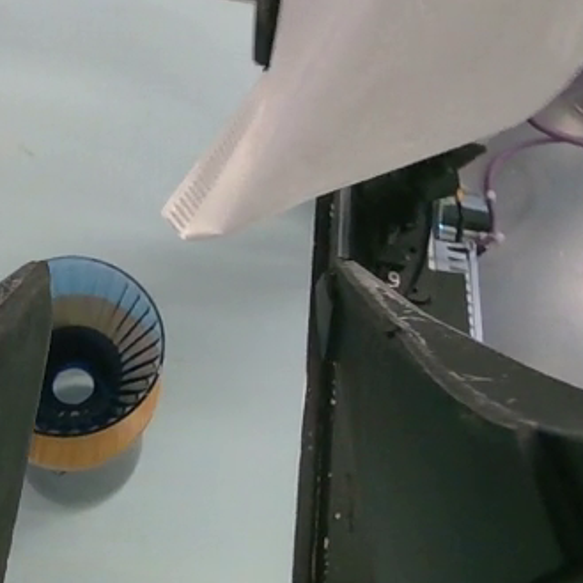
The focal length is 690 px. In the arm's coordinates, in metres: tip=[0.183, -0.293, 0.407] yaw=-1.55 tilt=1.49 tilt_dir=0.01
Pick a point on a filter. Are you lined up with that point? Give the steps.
Filter: at (431, 9)
Spot straight below the gripper: (135, 549)
Error right in the image ≈ 0.047 m
Error up in the image ≈ 0.044 m
Image right, in the arm's axes = (cos(yaw), sin(yaw)) = (cos(-1.55), sin(-1.55)) = (0.021, -1.000)
Image up, in the arm's axes = (-sin(yaw), cos(yaw)) = (1.000, 0.021)
Move = error right * image right + error up * image up = 0.047 * (0.021, -1.000) + 0.044 * (1.000, 0.021) = (0.045, -0.046) m
Target = tip + move = (0.183, -0.293) + (0.045, -0.046) = (0.228, -0.339) m
Distance to move = sqrt(0.045^2 + (-0.046)^2) = 0.064 m
Lined up (within 0.02 m)? 0.064 >= 0.02, so no
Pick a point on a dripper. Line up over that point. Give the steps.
Dripper: at (91, 362)
Spot straight below the gripper: (135, 549)
Error right in the image ≈ -0.034 m
Error up in the image ≈ 0.084 m
Image right, in the arm's axes = (cos(yaw), sin(yaw)) = (cos(-1.55), sin(-1.55)) = (0.021, -1.000)
Image up, in the arm's axes = (-sin(yaw), cos(yaw)) = (1.000, 0.021)
Move = error right * image right + error up * image up = -0.034 * (0.021, -1.000) + 0.084 * (1.000, 0.021) = (0.083, 0.036) m
Target = tip + move = (0.183, -0.293) + (0.083, 0.036) = (0.266, -0.257) m
Distance to move = sqrt(0.083^2 + 0.036^2) = 0.090 m
Lined up before moving (within 0.02 m)? 0.090 >= 0.02, so no
